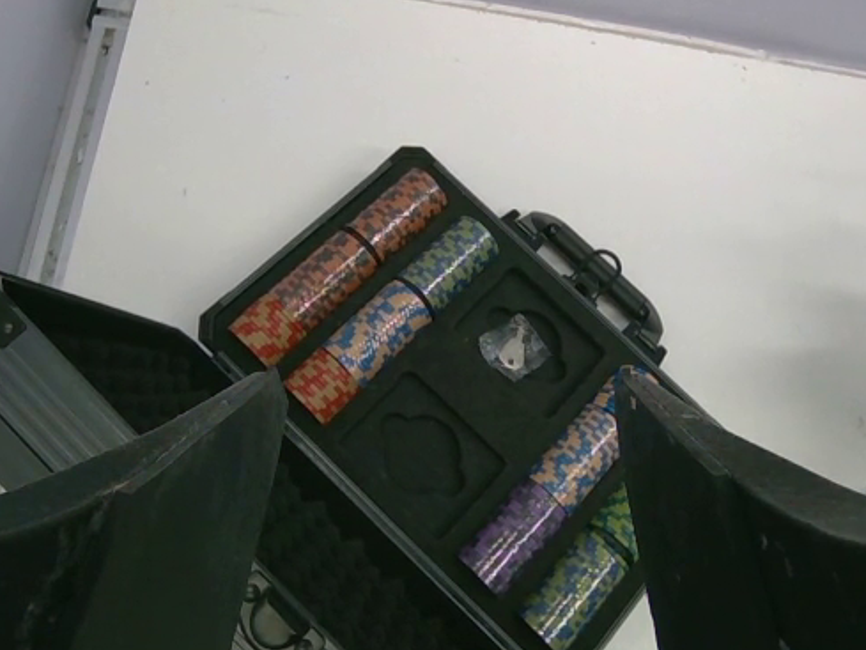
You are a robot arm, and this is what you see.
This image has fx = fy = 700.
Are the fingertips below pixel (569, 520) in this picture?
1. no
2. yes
1

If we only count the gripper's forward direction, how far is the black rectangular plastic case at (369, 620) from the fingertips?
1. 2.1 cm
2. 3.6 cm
1

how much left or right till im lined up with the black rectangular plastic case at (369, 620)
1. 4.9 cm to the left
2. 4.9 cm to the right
1

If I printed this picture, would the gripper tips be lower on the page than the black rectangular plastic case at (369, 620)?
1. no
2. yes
1

